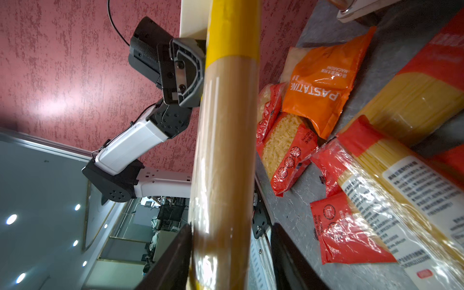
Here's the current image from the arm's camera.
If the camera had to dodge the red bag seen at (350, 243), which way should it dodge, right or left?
Left
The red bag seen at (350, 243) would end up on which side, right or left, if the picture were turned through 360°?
Right
